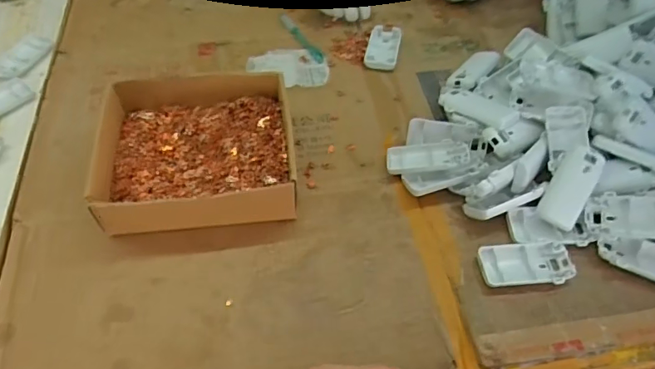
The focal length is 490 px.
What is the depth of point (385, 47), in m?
0.722
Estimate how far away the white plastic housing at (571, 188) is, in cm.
55.2
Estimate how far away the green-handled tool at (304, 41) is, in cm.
75.5
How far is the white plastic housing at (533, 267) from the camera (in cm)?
52.6
